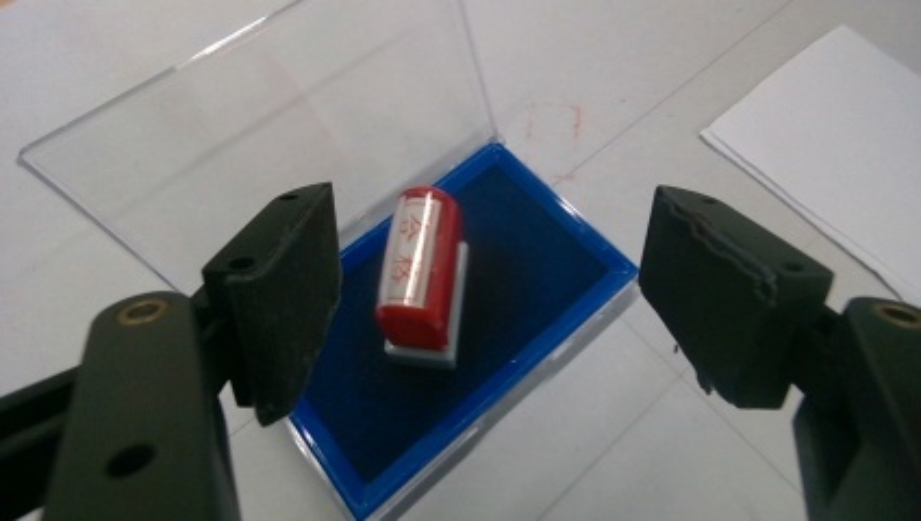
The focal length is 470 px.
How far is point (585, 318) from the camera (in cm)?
17.5
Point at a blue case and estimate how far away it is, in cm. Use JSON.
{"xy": [570, 211], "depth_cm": 19.1}
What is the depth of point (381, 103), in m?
0.217
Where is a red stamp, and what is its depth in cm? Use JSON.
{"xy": [420, 270], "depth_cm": 14.6}
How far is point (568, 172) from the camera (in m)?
0.217
